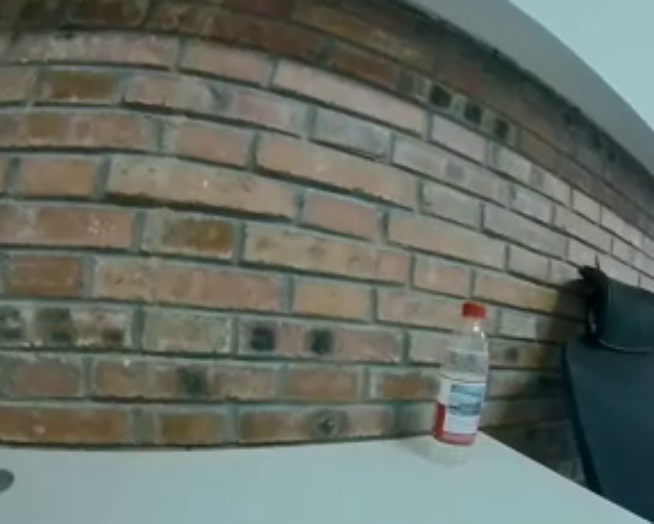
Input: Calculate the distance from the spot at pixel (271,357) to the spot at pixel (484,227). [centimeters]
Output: Around 40.5cm, point to point.
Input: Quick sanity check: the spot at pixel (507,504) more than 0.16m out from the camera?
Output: Yes.
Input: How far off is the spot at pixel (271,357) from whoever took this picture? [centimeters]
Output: Looks like 44.9cm.
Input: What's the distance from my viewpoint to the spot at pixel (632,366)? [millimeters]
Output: Roughly 492mm from the viewpoint.
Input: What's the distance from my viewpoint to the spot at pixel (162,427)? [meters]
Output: I'd estimate 0.401m.
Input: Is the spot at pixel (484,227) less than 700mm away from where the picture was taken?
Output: Yes.
